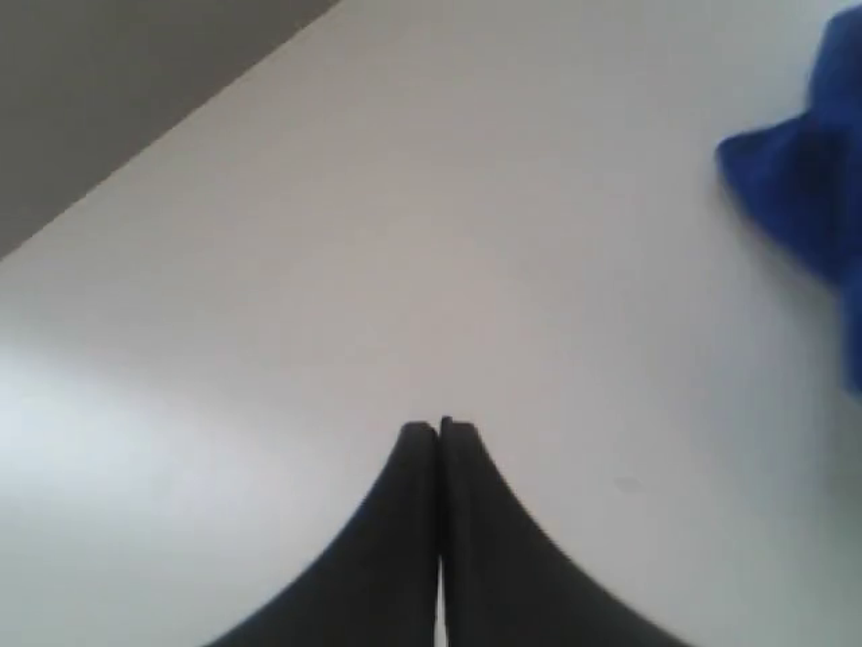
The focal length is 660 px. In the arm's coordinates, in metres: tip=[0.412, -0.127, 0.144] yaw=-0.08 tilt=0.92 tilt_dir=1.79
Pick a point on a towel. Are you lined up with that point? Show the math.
Towel: pixel (791, 171)
Spot straight below the gripper: (573, 565)
Offset right in the image ≈ 0.098 m
Offset up in the image ≈ 0.133 m
Image right, in the arm's axes = (cos(yaw), sin(yaw)) = (cos(-0.08), sin(-0.08)) = (0.997, -0.080)
Image up, in the arm's axes = (-sin(yaw), cos(yaw)) = (0.080, 0.997)
Move = offset right × image right + offset up × image up = 0.098 × (0.997, -0.080) + 0.133 × (0.080, 0.997) = (0.108, 0.125) m
Goal = tip + move = (0.412, -0.127) + (0.108, 0.125) = (0.520, -0.002) m
Length of the move = √(0.108² + 0.125²) = 0.165 m
Lined up (within 0.02 m)? 0.165 ≥ 0.02, so no
